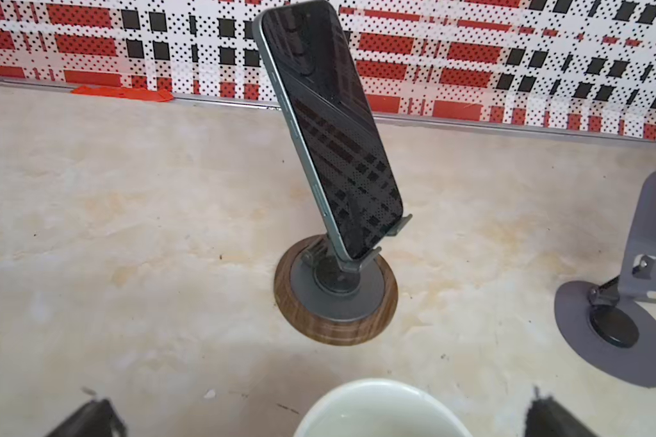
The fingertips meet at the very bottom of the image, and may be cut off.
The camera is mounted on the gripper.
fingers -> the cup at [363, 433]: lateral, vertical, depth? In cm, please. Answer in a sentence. Your fingertips get to the cup if you move the hand 2.1 cm right, 9.4 cm down and 6.2 cm forward.
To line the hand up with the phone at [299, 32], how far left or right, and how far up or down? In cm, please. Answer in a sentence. The in-plane displacement between the gripper axis and the phone at [299, 32] amounts to 1.0 cm left and 4.6 cm up.
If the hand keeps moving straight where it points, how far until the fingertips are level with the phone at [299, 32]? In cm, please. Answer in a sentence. Measured along the approach axis, the fingertips are short of the phone at [299, 32] by 20.0 cm.
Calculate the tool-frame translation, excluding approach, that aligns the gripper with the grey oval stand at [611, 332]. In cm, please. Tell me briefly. Shift 22.2 cm right and 15.4 cm down.
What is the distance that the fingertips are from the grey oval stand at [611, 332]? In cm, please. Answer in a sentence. The distance from the fingertips to the grey oval stand at [611, 332] is 32.3 cm.
